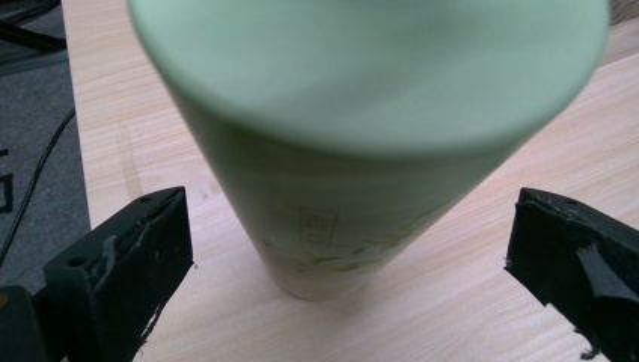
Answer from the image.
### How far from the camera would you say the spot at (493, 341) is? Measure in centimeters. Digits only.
19.5

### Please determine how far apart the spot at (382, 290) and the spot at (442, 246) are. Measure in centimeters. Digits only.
5.1

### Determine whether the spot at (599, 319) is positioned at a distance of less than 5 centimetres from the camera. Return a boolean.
False

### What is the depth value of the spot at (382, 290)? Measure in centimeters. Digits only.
20.5

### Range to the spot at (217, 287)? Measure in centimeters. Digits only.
20.3

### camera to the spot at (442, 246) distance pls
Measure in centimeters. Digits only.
21.9

